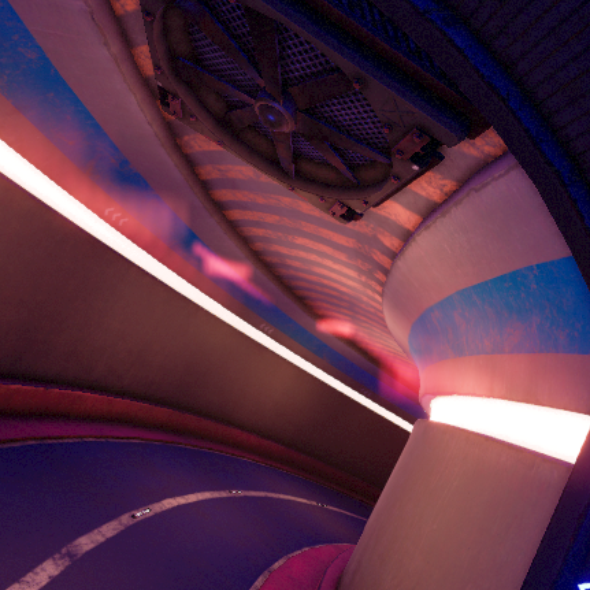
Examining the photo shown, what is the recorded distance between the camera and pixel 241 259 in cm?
2331

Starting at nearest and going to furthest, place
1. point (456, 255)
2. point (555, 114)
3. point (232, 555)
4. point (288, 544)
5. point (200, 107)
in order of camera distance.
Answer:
point (555, 114) → point (456, 255) → point (200, 107) → point (232, 555) → point (288, 544)

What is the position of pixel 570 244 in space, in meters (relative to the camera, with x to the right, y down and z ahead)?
(3.56, -0.65, 5.75)

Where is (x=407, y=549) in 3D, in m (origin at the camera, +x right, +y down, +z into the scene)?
(2.50, 5.72, 9.75)

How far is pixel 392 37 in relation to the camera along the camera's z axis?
20.1ft

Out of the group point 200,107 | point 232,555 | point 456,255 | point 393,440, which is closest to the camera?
point 456,255

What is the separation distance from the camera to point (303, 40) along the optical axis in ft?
23.2

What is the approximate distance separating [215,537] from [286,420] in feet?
66.7

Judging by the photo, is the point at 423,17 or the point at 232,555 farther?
the point at 232,555

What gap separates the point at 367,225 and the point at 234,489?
1726 centimetres

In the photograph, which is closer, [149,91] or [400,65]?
[400,65]

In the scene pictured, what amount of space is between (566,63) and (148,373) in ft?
79.1

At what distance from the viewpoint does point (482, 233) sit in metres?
8.02

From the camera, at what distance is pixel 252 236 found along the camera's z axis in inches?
841

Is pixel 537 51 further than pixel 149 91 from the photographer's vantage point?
No

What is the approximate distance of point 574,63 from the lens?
185 inches

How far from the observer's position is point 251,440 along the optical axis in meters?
33.9

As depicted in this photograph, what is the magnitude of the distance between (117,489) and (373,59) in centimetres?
1648

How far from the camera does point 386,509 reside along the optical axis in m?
12.8

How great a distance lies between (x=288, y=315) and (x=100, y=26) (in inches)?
928

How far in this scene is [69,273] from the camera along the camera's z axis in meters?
17.2

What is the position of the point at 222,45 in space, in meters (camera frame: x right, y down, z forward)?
(-1.30, -4.42, 7.85)

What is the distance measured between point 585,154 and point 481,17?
6.53 ft
